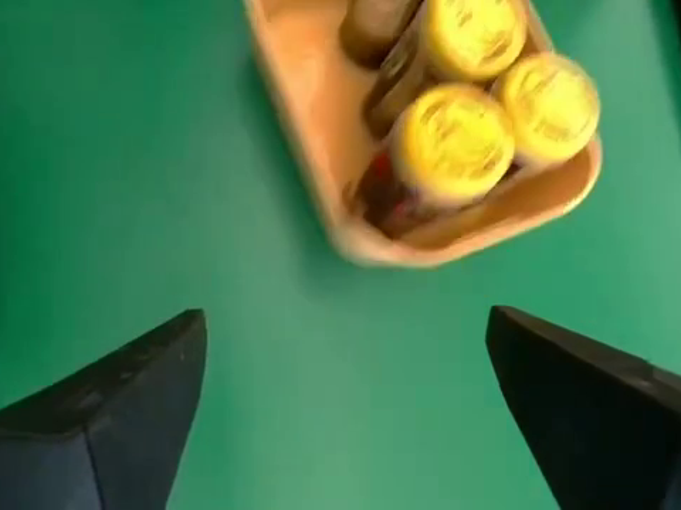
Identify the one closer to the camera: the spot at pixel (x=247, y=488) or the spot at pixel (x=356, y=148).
The spot at pixel (x=247, y=488)

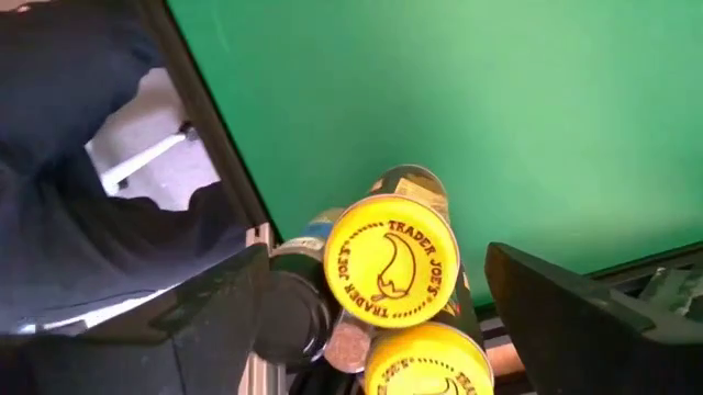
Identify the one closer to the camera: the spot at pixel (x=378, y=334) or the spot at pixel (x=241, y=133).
The spot at pixel (x=378, y=334)

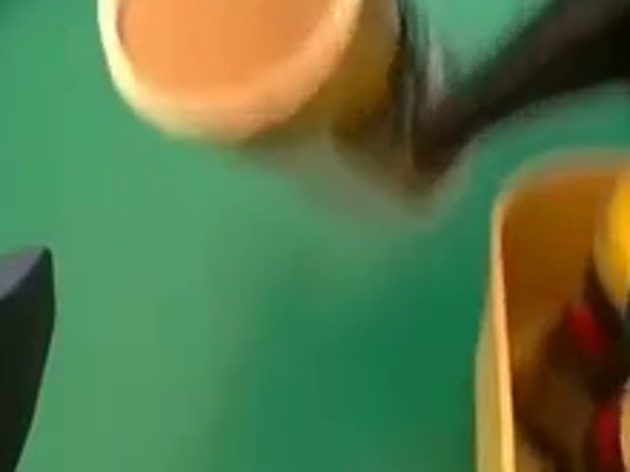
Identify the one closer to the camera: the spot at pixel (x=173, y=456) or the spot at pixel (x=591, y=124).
The spot at pixel (x=173, y=456)

